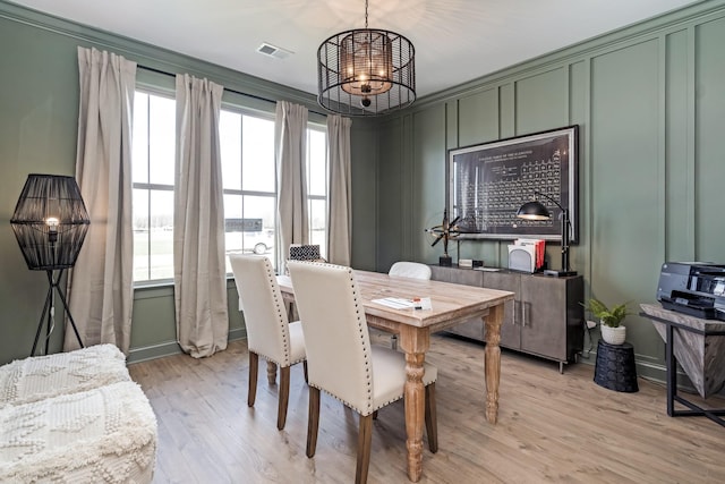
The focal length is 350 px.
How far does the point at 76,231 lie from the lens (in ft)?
8.20

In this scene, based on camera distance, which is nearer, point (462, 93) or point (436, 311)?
point (436, 311)

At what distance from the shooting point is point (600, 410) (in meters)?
2.32

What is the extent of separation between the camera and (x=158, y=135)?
3.35 metres

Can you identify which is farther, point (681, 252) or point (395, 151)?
point (395, 151)

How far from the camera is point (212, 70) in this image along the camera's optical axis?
3531 mm

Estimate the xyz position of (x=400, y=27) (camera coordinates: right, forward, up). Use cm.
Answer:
(31, 287, 174)

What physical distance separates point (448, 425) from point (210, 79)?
12.1 feet

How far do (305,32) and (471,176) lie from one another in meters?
2.21

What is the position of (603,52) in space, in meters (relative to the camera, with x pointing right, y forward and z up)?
(2.05, 3.01, 1.61)

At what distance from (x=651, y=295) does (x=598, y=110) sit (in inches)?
63.0

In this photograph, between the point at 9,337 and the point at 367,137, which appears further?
the point at 367,137

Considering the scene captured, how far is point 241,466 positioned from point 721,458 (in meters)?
2.46

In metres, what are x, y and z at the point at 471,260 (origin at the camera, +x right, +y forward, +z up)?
(1.17, 3.77, -0.19)

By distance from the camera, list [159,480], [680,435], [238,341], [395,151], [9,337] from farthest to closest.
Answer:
[395,151], [238,341], [9,337], [680,435], [159,480]

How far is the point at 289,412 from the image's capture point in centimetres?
233

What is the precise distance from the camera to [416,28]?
2879 mm

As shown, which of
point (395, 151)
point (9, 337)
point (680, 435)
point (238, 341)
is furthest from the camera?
point (395, 151)

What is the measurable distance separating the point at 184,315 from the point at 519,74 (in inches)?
158

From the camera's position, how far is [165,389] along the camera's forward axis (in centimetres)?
263

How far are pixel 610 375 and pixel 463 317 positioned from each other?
5.26ft

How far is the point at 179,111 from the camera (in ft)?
10.8

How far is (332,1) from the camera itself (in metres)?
2.53
